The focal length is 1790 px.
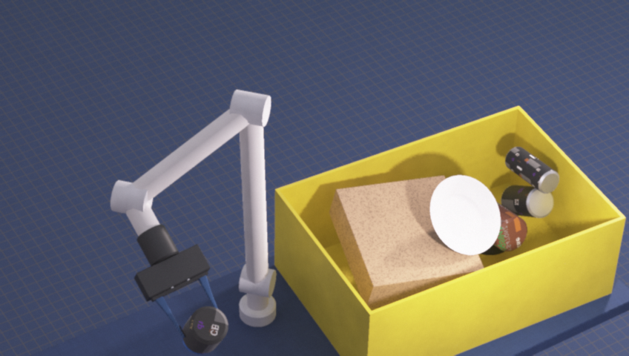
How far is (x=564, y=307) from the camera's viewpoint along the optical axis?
12.313 feet

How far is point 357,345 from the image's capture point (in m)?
3.55

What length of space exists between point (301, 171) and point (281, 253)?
4.606ft

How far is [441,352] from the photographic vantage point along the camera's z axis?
3638 millimetres

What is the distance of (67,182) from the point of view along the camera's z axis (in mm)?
5123

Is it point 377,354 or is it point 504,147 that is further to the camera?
point 504,147

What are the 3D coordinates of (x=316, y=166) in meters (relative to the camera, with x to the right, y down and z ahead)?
(0.005, -0.033, 5.197)

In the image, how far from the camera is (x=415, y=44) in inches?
221.82

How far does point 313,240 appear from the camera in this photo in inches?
141.51

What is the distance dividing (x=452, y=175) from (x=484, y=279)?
17.45 inches

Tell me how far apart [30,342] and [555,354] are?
1368 mm

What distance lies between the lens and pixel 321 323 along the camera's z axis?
3.70m

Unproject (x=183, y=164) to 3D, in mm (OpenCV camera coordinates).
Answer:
(-240, -25, 3285)

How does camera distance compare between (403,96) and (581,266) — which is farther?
(403,96)

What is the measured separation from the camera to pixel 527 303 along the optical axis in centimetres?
367.8

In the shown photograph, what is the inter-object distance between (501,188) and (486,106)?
1.40m

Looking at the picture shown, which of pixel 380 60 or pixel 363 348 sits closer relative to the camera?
pixel 363 348
